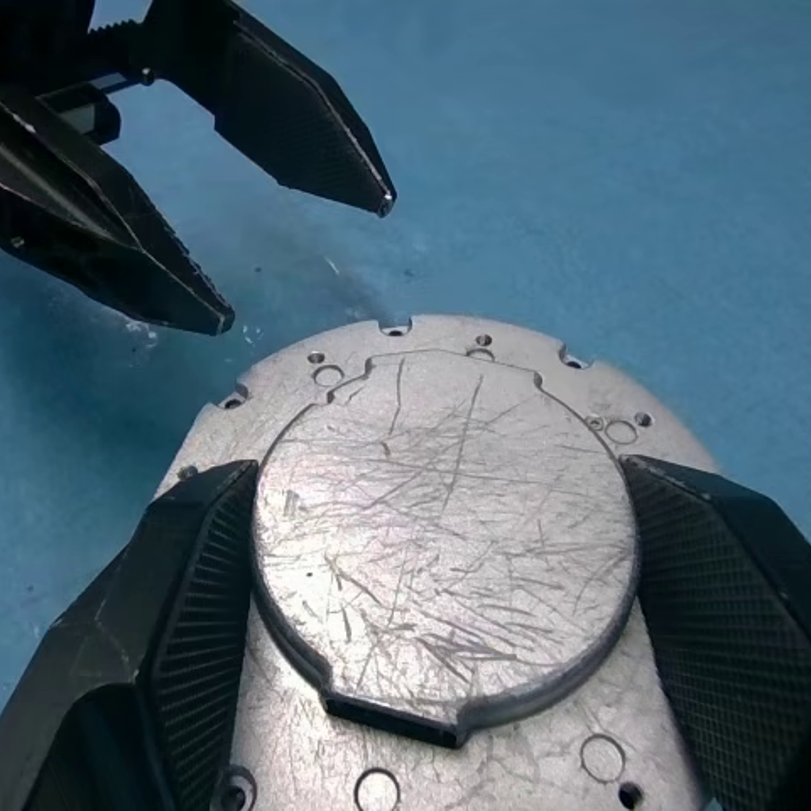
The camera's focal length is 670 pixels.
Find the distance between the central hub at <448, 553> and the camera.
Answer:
around 0.091 metres
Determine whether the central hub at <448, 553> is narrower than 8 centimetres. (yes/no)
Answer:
yes
